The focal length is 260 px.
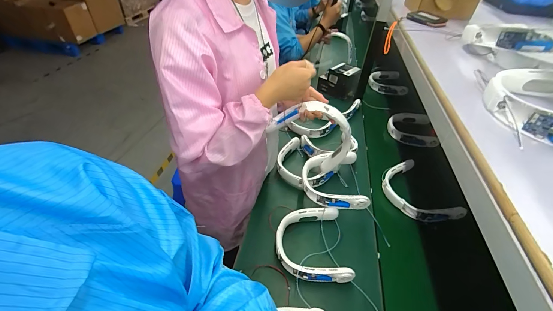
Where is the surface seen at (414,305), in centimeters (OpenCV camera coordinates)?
(40.3, 43.9, 75.3)

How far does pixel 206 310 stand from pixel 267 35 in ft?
1.960

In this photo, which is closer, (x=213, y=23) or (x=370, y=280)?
(x=213, y=23)

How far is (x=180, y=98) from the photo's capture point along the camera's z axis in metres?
0.466

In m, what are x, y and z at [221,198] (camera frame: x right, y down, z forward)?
(-0.160, 0.123, 0.746)

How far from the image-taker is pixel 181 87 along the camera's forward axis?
18.15 inches

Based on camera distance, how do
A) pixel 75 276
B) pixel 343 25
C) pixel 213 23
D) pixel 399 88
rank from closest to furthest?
pixel 75 276 → pixel 213 23 → pixel 399 88 → pixel 343 25

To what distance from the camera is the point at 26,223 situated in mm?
175

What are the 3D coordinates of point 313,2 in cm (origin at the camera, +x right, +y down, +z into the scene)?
(30.1, -124.1, 207.9)

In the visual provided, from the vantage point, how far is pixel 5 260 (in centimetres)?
14.8

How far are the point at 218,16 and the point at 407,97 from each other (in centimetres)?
128.7

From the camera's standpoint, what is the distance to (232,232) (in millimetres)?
838

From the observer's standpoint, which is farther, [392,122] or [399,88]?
[399,88]

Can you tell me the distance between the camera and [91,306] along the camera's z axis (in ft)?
0.617

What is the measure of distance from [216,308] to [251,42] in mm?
506

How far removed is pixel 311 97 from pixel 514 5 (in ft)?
3.143

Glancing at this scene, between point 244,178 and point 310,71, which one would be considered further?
point 244,178

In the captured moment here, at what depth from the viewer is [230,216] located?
2.566 ft

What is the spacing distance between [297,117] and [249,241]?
0.460 meters

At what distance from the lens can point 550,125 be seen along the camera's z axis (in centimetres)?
38.7

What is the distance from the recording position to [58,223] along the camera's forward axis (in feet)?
0.607

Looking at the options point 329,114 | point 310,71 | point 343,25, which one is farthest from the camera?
point 343,25

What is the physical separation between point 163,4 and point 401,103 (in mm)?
1382
